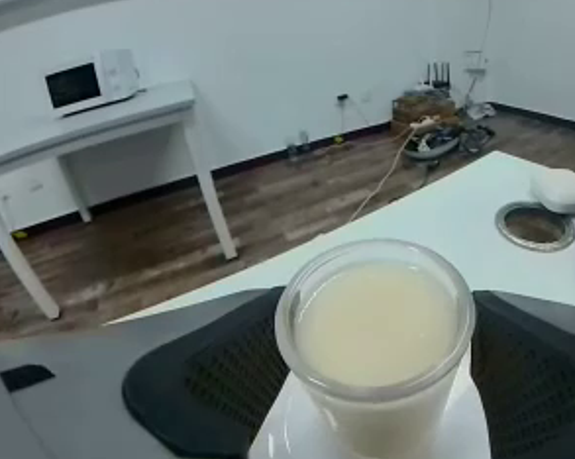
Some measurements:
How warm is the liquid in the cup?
I can't tell its temperature from a photo.
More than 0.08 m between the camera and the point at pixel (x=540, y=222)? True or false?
True.
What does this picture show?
A clear cup of pale, creamy-looking liquid is held close to the camera between dark gripper fingers, in a room with white tables and a wood-look floor.
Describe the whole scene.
In front, a cup filled with a pale liquid sits between two dark gripper fingers, with a white tabletop behind it. Across the room, a white microwave stands on a white table on the left, and a pile of odds and ends with cables lies on the floor near the corner. The walls are white with dark baseboards, and the floor looks like brown wood.
